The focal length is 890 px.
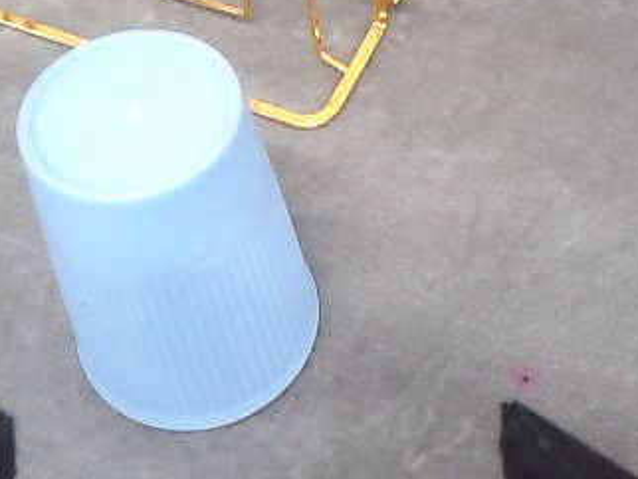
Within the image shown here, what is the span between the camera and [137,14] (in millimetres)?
391

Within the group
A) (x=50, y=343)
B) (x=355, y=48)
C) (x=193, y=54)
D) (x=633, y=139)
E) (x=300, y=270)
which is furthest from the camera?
(x=355, y=48)

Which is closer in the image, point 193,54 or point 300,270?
point 193,54

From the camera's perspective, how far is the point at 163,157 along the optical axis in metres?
0.209

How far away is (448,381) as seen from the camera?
29.1 cm

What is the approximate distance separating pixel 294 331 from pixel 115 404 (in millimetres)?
63

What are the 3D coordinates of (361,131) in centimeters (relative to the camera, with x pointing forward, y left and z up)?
(34.8, -1.6, 4.2)

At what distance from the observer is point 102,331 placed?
9.84 inches

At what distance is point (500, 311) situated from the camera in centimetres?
30.3

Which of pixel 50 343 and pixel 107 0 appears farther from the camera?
pixel 107 0

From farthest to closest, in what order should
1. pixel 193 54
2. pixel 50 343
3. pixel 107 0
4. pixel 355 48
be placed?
pixel 107 0
pixel 355 48
pixel 50 343
pixel 193 54

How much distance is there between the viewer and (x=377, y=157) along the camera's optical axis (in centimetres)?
34.0

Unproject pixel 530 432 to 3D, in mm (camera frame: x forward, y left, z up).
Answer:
(118, -27, -25)

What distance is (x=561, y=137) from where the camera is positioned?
1.120 ft

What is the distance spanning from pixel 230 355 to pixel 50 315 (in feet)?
0.275

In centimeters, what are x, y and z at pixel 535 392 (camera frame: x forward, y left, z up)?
(28.7, -6.7, -4.8)

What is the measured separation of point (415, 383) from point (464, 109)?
117 millimetres

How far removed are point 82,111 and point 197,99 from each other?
0.094 feet

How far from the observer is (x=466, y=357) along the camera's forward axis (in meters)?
0.295

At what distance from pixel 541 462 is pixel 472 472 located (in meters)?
0.170

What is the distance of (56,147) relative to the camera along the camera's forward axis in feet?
0.693

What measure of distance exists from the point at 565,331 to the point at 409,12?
0.512 ft

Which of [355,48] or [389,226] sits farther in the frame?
[355,48]
